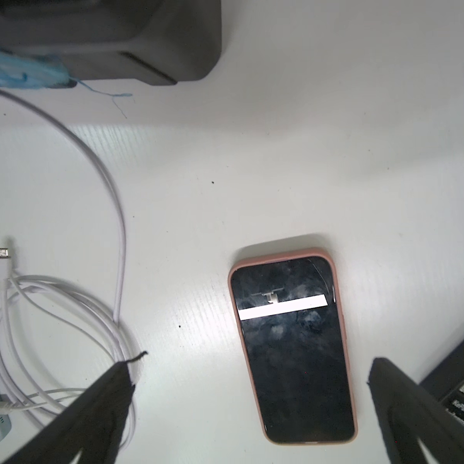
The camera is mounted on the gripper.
### What's the along-axis gap between the gripper tips and the pink-cased phone?
a: 0.6 in b: 1.0 in c: 1.7 in d: 2.8 in
d: 2.8 in

### Determine the left-right offset of the pink-cased phone from the fingertips.
a: right: 1.3 in b: left: 1.3 in
a: right: 1.3 in

